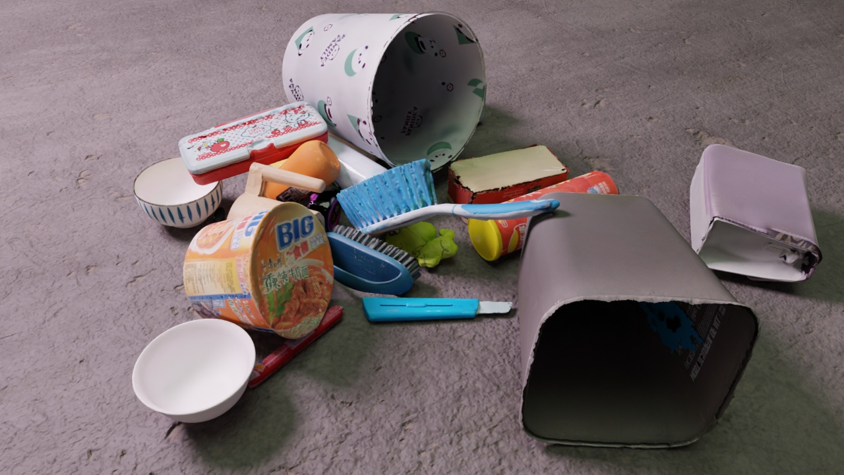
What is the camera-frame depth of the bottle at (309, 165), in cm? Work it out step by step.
Edges: (266, 184), (340, 166)
True size across the line of sight ≈ 10.8 cm
Apparent size = √((340 − 266)² + (184 − 166)²) = 76 px
Focal length ≈ 610 px
Depth = focal length × true size ÷ apparent size = 610 × 10.8 ÷ 76 = 86.7 cm
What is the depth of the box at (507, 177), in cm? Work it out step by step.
Edges: (447, 190), (567, 167)
True size across the line of sight ≈ 18.1 cm
Apparent size = √((567 − 447)² + (190 − 167)²) = 122 px
Depth = focal length × true size ÷ apparent size = 610 × 18.1 ÷ 122 = 90.5 cm
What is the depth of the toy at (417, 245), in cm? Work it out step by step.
Edges: (387, 233), (454, 255)
True size across the line of sight ≈ 9.6 cm
Apparent size = √((454 − 387)² + (255 − 233)²) = 71 px
Depth = focal length × true size ÷ apparent size = 610 × 9.6 ÷ 71 = 82.5 cm
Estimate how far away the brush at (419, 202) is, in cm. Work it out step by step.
Edges: (351, 223), (558, 200)
True size across the line of sight ≈ 25.3 cm
Apparent size = √((558 − 351)² + (223 − 200)²) = 208 px
Depth = focal length × true size ÷ apparent size = 610 × 25.3 ÷ 208 = 74.2 cm
